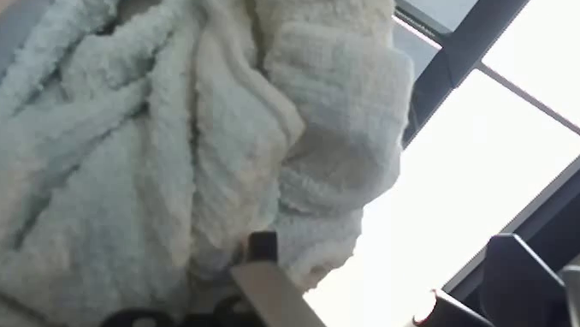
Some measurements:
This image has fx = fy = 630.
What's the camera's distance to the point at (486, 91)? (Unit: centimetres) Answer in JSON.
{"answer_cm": 320.0}

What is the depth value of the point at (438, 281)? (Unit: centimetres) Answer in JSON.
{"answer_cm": 364.5}

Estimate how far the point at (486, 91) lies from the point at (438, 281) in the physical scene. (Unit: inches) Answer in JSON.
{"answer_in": 45.0}

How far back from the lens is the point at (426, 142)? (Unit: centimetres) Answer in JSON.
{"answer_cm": 334.4}

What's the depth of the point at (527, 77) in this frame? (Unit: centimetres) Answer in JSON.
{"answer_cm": 313.9}

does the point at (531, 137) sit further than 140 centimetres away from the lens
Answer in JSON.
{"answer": true}

